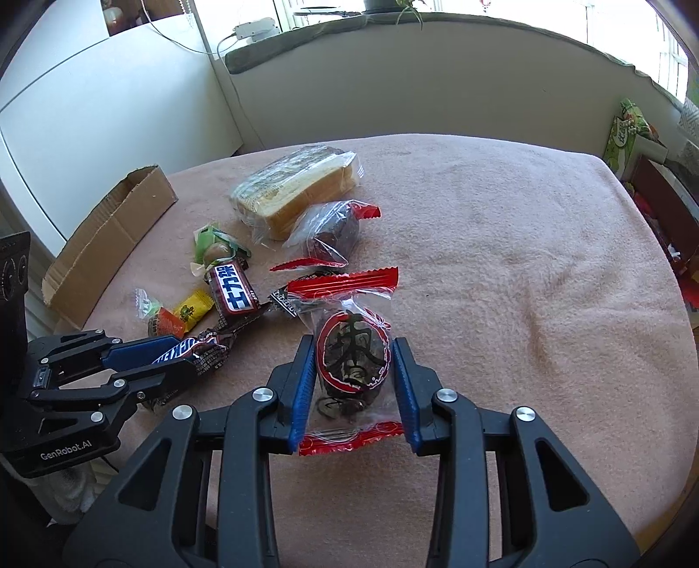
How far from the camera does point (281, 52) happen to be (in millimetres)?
507

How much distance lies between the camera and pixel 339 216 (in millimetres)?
178

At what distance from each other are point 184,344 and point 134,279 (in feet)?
0.588

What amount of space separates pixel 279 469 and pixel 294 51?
792 mm

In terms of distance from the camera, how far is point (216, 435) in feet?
0.200

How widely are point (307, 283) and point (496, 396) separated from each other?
4.38 inches

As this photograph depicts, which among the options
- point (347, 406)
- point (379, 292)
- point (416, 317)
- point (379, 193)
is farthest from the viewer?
point (379, 193)

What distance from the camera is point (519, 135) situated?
55.4 centimetres

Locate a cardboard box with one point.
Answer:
[109, 236]

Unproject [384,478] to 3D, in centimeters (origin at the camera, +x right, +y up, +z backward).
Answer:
(1.6, -9.7, -10.1)

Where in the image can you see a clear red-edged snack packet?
(351, 350)

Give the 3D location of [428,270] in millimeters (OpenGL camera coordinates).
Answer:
(51, 4, -172)

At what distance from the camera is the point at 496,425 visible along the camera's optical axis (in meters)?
0.064

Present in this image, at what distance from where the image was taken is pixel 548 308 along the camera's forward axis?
13.4 cm

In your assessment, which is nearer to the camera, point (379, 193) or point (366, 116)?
point (379, 193)

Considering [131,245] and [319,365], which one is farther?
[131,245]

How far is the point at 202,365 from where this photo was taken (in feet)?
0.446

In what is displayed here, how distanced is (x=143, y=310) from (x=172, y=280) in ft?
0.180

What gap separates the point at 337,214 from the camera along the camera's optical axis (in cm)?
17.8
